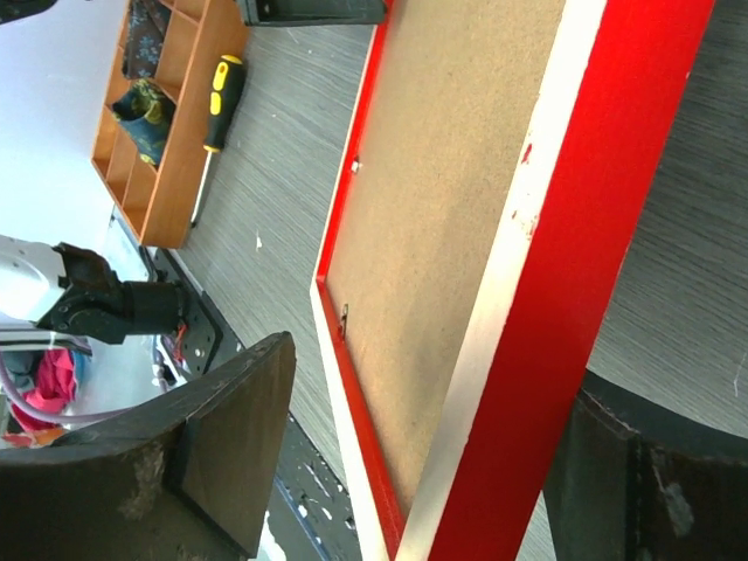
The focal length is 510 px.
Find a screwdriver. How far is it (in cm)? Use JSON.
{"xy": [230, 70], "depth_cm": 52.4}
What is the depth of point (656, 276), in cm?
25.5
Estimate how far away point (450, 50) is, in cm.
21.2
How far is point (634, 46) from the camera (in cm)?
8.9
